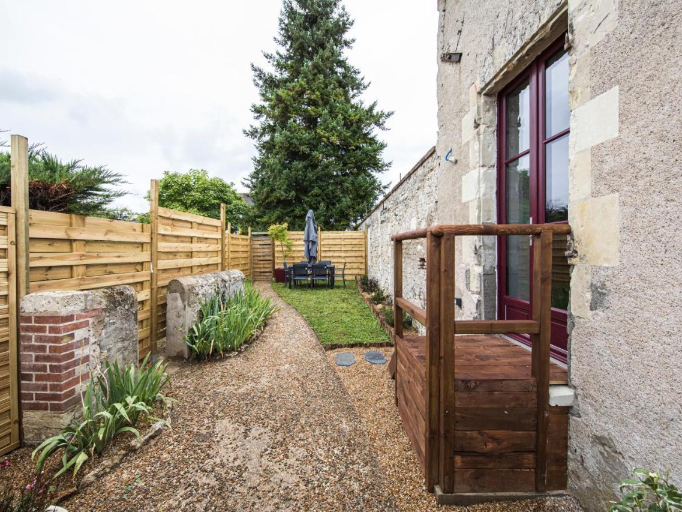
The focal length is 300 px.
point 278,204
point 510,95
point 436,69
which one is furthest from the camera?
point 278,204

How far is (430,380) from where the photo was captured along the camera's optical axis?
1.73 m

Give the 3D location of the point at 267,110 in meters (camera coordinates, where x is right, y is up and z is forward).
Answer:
(-4.01, 7.81, 15.92)

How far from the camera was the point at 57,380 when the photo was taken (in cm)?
204

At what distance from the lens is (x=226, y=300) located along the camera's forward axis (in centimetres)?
474

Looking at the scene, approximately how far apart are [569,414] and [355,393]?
1851 mm

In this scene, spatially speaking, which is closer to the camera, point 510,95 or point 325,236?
point 510,95

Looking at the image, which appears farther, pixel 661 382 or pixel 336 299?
pixel 336 299

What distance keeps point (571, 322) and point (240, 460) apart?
2250mm

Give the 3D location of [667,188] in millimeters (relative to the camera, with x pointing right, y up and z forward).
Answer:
(1336, 279, 1296)

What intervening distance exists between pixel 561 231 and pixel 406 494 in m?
1.78

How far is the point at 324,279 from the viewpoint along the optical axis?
1008cm

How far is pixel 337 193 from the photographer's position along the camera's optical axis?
16052 mm

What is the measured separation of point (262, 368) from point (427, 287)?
8.37 feet

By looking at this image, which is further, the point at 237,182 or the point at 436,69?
the point at 237,182

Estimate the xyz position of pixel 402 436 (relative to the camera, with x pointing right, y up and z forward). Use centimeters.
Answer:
(47, -142, 238)

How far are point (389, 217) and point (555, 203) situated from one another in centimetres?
547

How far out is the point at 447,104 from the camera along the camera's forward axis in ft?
11.1

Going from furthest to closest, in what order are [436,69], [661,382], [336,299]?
[336,299]
[436,69]
[661,382]

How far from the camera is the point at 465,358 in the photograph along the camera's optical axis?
209cm

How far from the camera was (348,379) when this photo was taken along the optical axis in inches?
136

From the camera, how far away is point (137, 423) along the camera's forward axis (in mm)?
2227

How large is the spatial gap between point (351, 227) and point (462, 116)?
45.9 ft
